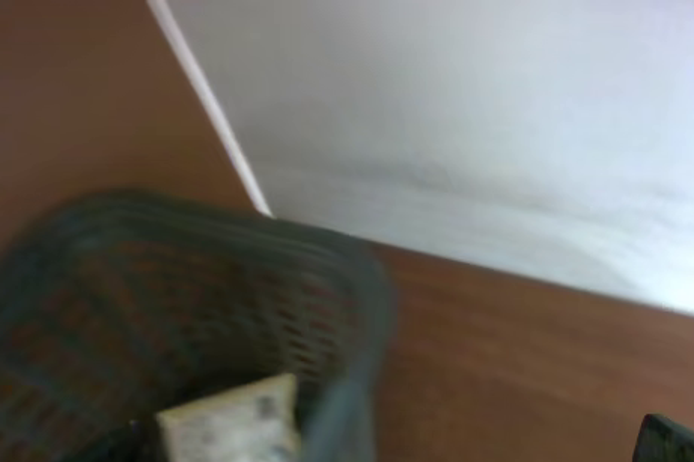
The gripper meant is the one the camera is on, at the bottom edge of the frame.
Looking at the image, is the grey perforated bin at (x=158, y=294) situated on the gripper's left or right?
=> Left.
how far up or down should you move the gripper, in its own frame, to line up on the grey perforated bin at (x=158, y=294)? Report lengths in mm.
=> 153 millimetres down.
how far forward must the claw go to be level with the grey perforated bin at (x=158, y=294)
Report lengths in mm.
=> Approximately 340 millimetres.
